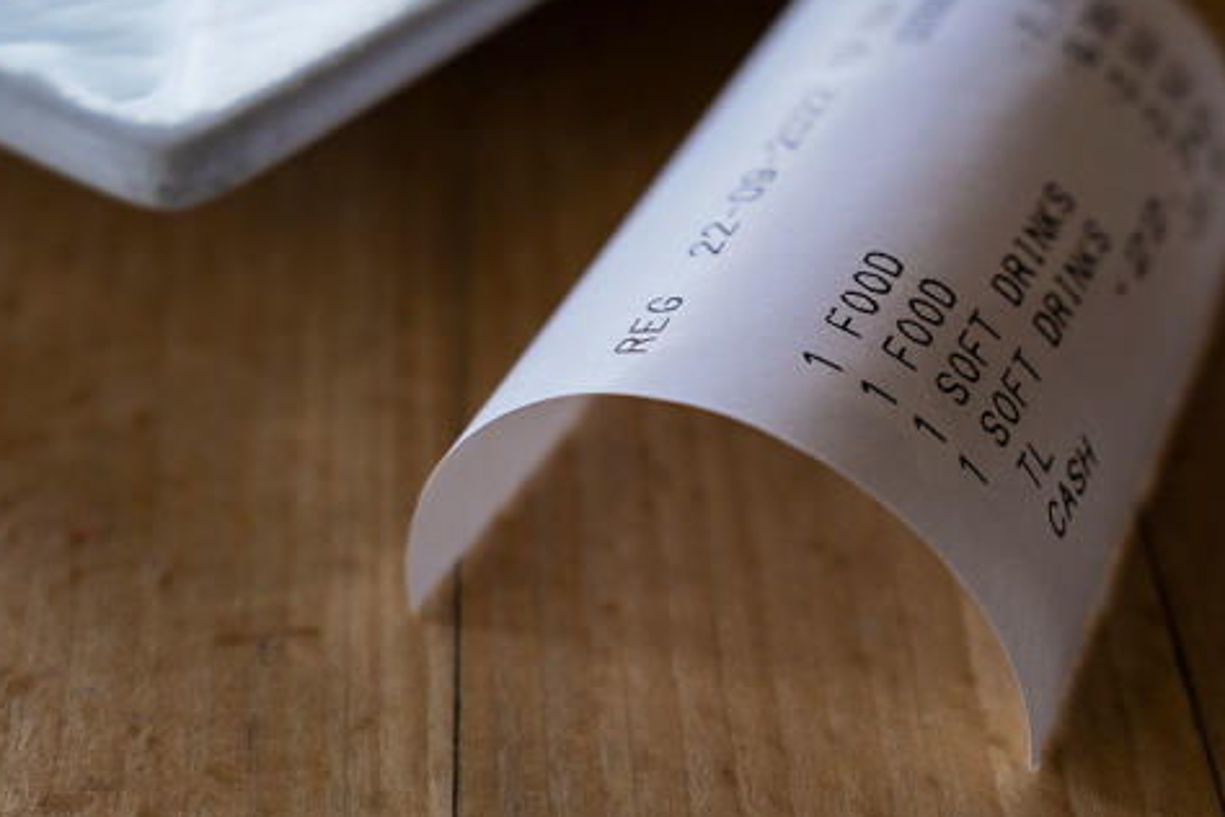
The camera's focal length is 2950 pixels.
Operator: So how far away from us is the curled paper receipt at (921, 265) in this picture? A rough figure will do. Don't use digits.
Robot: seventeen centimetres
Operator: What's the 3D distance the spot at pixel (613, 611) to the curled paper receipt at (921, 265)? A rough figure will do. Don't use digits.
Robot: three centimetres
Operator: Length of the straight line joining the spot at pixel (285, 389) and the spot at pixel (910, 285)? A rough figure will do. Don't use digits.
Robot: five centimetres
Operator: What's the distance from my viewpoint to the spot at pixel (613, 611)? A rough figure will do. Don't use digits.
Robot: eighteen centimetres
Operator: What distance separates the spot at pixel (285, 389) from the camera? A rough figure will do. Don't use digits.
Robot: twenty centimetres
